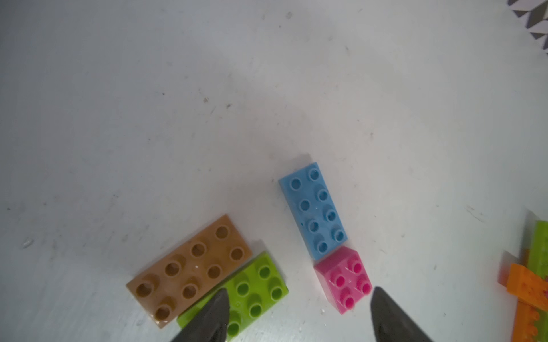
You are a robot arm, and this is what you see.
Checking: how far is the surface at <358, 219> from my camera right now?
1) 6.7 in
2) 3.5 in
1)
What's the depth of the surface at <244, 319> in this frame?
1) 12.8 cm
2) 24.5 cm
1)
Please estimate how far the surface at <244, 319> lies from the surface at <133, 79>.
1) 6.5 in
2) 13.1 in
1)
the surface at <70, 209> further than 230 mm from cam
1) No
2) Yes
1)
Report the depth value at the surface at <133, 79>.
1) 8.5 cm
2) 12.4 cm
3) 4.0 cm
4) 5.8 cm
2)
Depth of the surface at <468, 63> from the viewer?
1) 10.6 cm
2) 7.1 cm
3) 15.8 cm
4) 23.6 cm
4)
